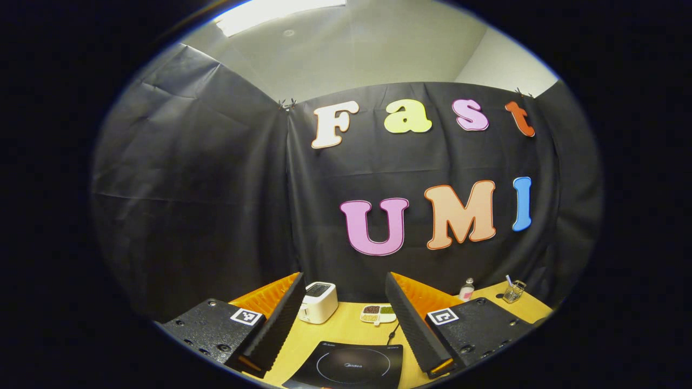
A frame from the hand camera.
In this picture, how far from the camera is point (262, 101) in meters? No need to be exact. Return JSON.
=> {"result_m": 0.71}
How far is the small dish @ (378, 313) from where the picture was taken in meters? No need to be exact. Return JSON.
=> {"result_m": 0.59}
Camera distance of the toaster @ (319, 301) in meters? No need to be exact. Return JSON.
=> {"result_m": 0.54}
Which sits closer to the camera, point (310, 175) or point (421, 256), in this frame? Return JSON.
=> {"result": "point (421, 256)"}
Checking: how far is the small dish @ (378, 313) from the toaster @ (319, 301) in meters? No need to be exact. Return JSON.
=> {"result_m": 0.28}
